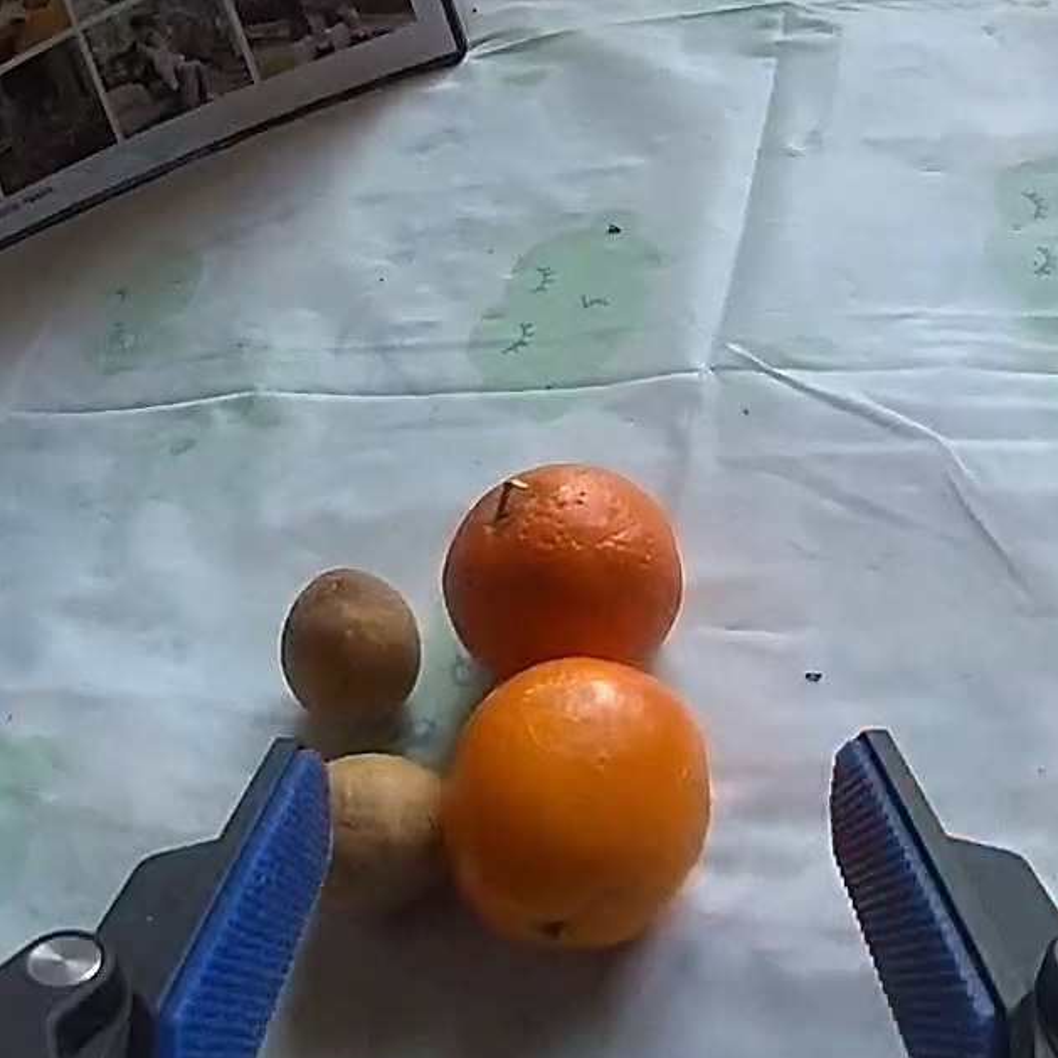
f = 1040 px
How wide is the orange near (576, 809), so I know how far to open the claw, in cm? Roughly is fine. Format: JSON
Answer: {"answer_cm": 4}
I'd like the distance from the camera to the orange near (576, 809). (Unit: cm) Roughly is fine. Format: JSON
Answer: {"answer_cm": 13}
